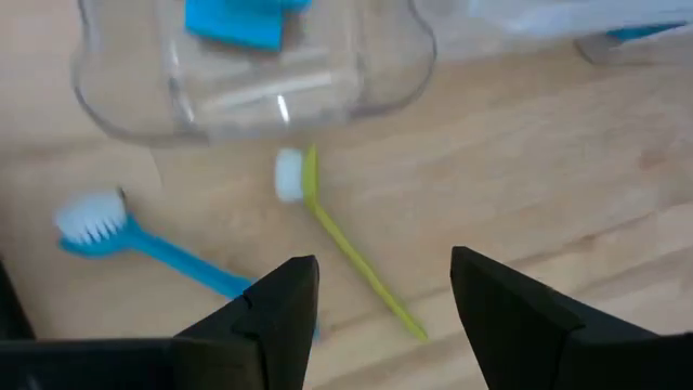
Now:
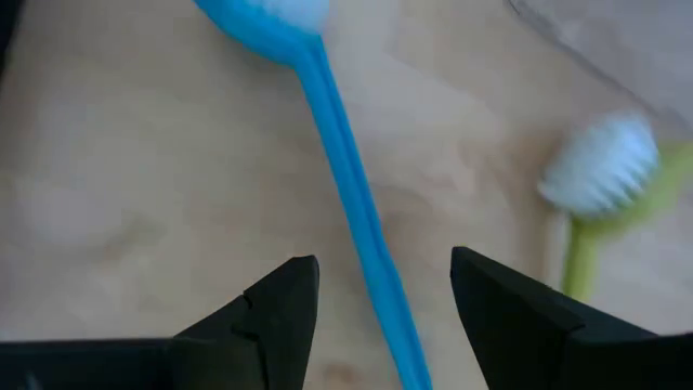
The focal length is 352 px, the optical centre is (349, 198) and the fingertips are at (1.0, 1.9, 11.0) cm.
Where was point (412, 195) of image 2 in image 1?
[230, 242]
